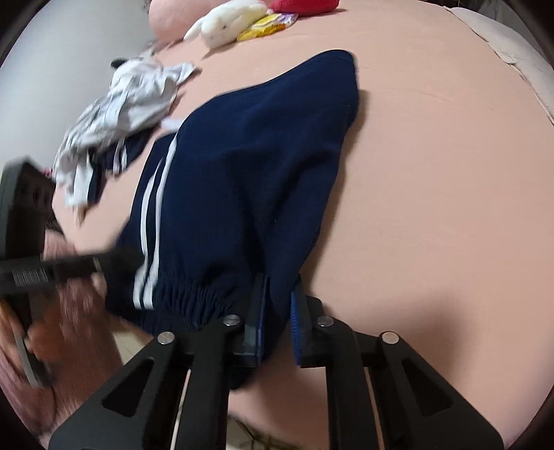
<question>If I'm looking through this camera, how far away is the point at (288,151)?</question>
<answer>About 13.1 cm.</answer>
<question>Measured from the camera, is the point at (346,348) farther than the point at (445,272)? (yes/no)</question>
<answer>No.</answer>
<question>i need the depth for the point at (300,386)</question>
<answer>About 11.0 cm.</answer>
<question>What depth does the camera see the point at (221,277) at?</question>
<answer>About 12.9 cm.</answer>
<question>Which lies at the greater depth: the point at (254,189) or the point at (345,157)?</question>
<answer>The point at (345,157).</answer>
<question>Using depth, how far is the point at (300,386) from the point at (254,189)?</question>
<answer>About 13.0 cm.</answer>
